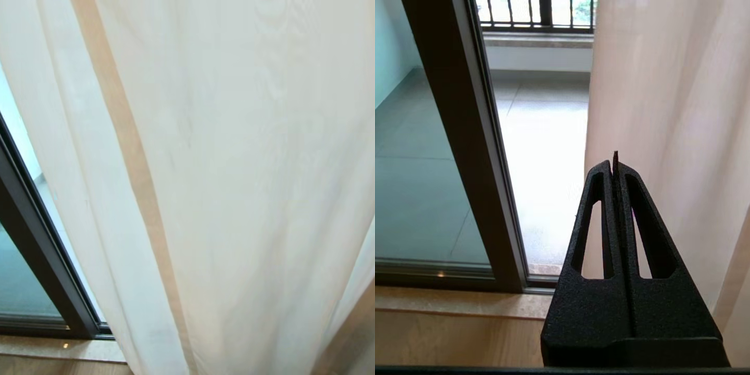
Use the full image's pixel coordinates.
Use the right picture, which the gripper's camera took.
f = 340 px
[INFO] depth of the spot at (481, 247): 43.2 inches
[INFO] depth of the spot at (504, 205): 35.8 inches
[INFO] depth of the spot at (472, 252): 44.2 inches
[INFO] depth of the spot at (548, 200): 60.9 inches
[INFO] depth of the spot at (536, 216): 58.6 inches
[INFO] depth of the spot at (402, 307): 46.8 inches
